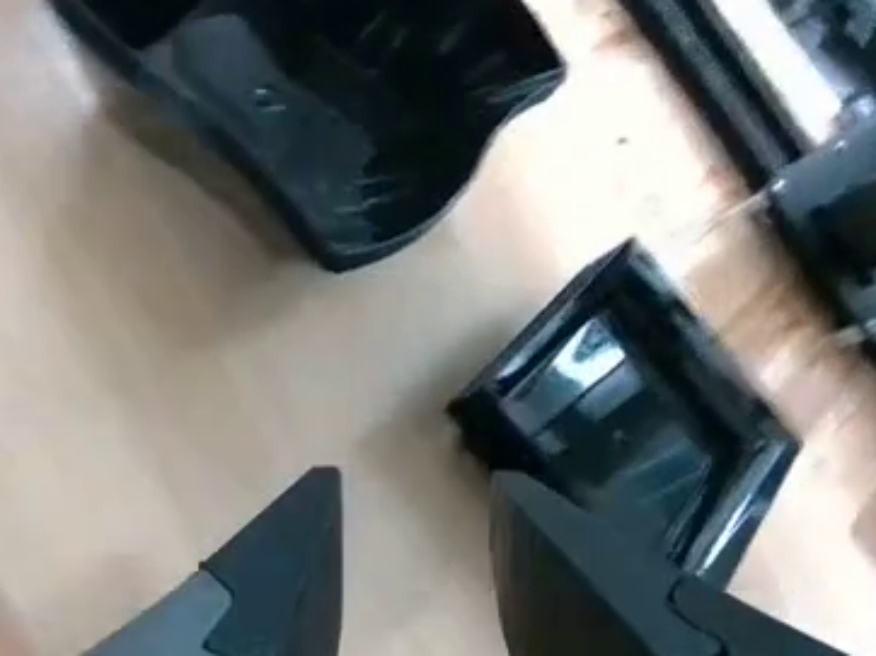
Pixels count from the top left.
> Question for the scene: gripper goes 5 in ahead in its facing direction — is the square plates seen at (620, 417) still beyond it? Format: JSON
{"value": false}
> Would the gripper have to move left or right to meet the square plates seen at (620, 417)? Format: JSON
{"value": "right"}
